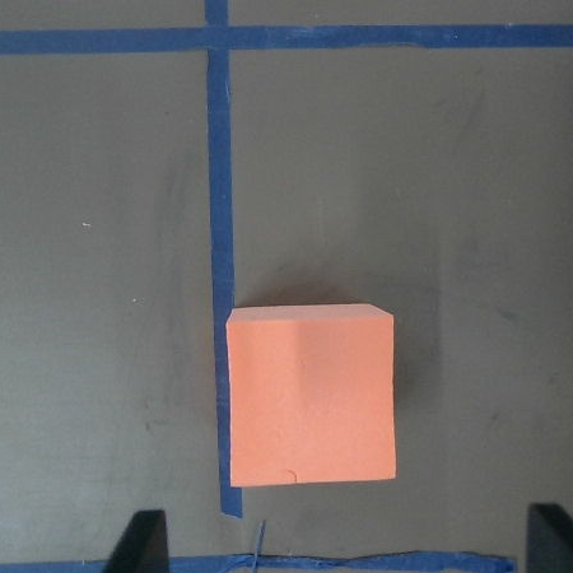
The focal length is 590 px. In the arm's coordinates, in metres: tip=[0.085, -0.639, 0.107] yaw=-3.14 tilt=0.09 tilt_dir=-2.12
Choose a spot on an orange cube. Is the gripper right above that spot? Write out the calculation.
Orange cube: pixel (310, 366)
Spot straight below the gripper: (326, 463)
Offset right in the image ≈ -0.005 m
Offset up in the image ≈ 0.036 m
Image right, in the arm's axes = (cos(yaw), sin(yaw)) = (cos(-3.14), sin(-3.14)) = (-1.000, -0.002)
Image up, in the arm's axes = (-sin(yaw), cos(yaw)) = (0.002, -1.000)
Move = offset right × image right + offset up × image up = -0.005 × (-1.000, -0.002) + 0.036 × (0.002, -1.000) = (0.005, -0.036) m
New position = tip + move = (0.085, -0.639) + (0.005, -0.036) = (0.090, -0.675) m
Length of the move = √(0.005² + (-0.036)²) = 0.036 m
Lined up (within 0.02 m)? 0.036 ≥ 0.02, so no
